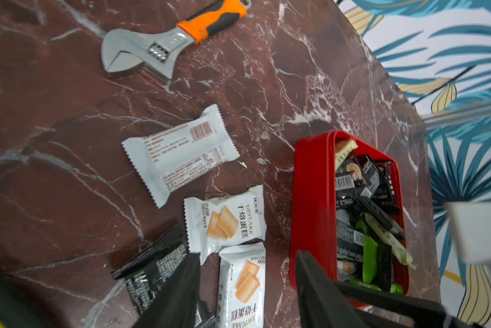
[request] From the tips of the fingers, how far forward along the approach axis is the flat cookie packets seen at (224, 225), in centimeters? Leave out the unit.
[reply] 7.6
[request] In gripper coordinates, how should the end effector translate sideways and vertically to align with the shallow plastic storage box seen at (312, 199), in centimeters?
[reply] right by 7.8 / down by 7.5
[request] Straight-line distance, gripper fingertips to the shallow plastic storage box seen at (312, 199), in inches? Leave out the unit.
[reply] 6.5
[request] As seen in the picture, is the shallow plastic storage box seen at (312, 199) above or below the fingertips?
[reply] above
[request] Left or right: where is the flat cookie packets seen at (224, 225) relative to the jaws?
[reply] left
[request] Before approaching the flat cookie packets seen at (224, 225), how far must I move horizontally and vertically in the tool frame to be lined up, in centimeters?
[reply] left by 2.1 / down by 6.1
